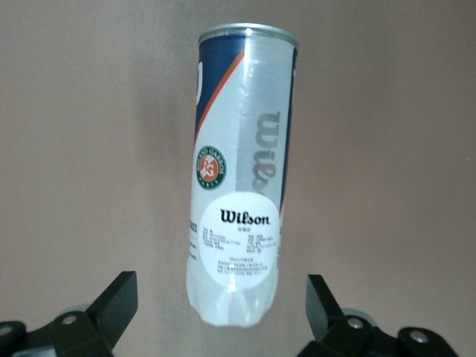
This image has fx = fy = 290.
Q1. How wide is the can from the gripper's point of view? Tell me briefly.
A1. Something like 2.6 inches.

Q2. What is the length of the can at its widest or tallest, whichever is longer? Tell me briefly.
A2. Approximately 8.3 inches.

